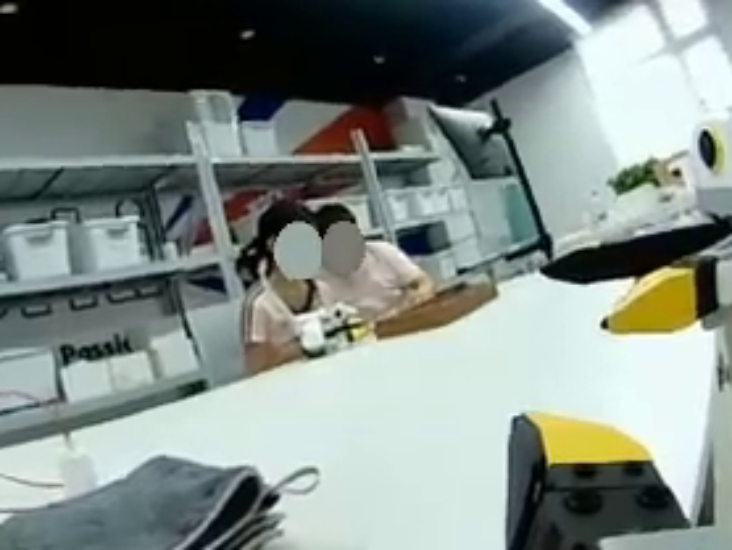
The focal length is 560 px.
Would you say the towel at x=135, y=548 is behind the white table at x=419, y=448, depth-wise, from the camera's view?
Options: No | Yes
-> No
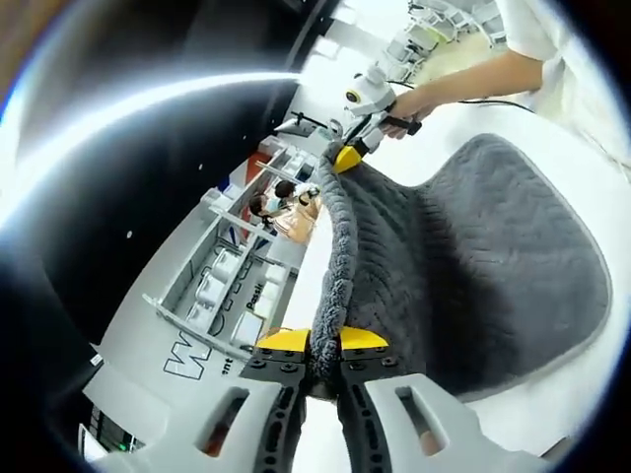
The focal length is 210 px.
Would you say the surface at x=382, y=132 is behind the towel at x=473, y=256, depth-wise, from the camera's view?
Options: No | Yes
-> Yes
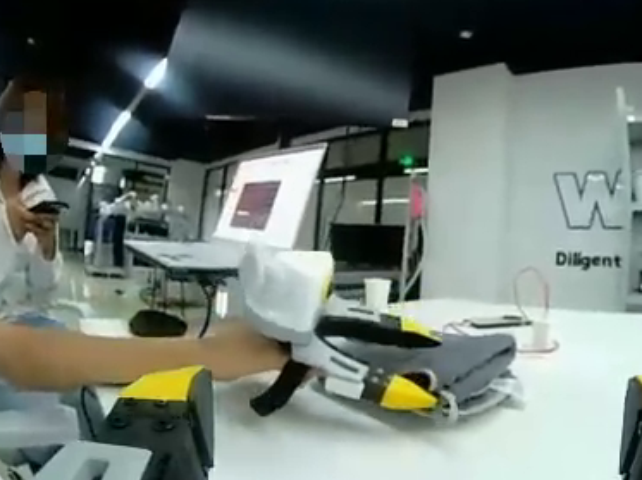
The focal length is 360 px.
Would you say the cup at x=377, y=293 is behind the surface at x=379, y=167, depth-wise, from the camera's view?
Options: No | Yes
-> No
